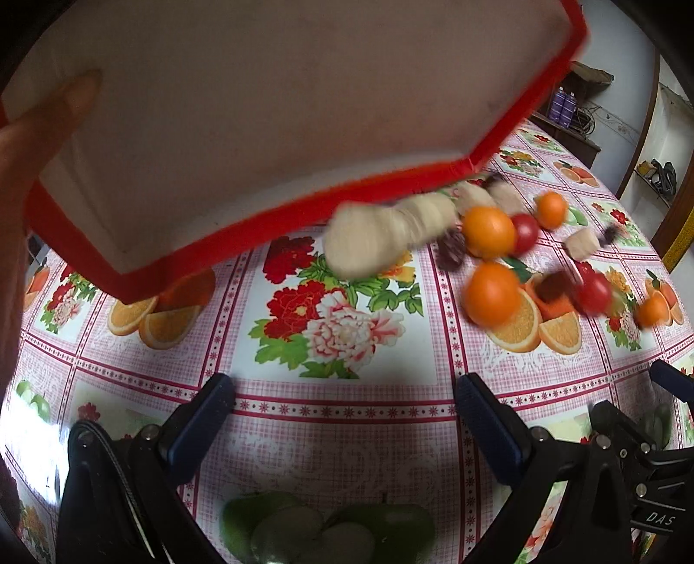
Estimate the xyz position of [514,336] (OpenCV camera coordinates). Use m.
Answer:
(0.095, 0.021, 0.126)

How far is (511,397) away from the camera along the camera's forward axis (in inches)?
4.17

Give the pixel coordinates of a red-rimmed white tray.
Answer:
[260,130]

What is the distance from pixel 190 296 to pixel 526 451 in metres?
0.177

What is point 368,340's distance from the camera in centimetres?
12.6

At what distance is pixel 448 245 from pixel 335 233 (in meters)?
0.067

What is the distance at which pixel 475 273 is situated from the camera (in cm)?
12.2

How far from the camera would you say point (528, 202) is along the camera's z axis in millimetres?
210

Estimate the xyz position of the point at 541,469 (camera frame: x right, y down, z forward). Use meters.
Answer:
(0.053, 0.046, 0.045)

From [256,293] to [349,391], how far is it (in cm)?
7.5

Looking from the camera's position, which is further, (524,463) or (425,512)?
(425,512)

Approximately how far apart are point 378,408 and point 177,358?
105 millimetres

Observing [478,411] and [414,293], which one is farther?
[414,293]

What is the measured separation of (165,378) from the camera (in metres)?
0.111

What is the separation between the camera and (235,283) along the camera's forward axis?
148mm

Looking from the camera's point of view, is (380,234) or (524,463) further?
(380,234)

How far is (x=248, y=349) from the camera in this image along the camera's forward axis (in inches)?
4.83

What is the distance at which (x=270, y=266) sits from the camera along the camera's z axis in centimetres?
15.5
